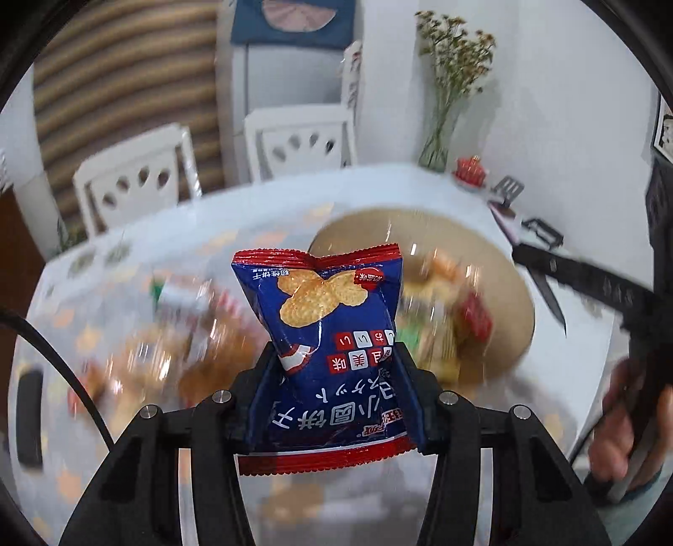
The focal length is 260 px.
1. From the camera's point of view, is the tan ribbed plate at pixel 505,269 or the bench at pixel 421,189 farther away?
The bench.
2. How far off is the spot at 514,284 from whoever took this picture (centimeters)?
27.1 cm.
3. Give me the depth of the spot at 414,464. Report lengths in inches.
7.3 in.
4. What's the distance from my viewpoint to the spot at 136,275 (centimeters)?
32.8 cm.
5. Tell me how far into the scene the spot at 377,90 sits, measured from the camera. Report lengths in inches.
26.7 in.
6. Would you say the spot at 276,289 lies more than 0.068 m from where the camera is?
Yes.
